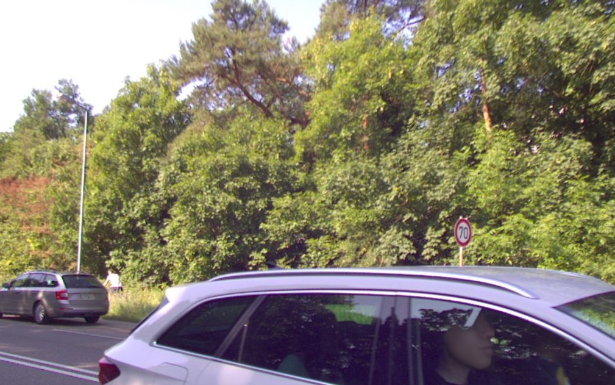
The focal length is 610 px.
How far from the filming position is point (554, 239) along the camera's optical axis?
49.0 ft

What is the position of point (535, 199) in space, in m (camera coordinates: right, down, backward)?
(5.86, 0.19, -16.00)

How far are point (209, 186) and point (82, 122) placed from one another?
37.1m

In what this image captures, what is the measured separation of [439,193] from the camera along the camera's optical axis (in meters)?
17.7

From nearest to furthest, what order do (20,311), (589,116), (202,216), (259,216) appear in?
1. (20,311)
2. (589,116)
3. (202,216)
4. (259,216)

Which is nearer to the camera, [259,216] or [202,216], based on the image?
[202,216]

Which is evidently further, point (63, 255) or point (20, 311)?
point (63, 255)

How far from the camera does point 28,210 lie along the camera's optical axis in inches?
1347

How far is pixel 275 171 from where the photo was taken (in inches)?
976

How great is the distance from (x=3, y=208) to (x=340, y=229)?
2620cm

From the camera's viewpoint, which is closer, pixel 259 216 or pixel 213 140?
pixel 213 140

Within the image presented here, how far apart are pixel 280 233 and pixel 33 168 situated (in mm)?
22147

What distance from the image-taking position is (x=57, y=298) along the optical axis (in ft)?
50.2

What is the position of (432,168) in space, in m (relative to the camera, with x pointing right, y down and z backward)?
(3.64, -0.67, -18.11)

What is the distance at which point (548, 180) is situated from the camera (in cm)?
1573

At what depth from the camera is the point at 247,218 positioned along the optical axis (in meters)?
25.2

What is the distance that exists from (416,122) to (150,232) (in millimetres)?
13497

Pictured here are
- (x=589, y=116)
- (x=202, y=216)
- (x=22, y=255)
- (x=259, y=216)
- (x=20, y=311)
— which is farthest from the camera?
(x=22, y=255)

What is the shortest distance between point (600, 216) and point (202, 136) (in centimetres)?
1510

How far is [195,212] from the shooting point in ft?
82.2

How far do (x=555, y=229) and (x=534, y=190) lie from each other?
4.16 ft

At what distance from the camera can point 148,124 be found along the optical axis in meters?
31.8

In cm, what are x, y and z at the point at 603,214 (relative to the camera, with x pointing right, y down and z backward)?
(775, 59, -1636)
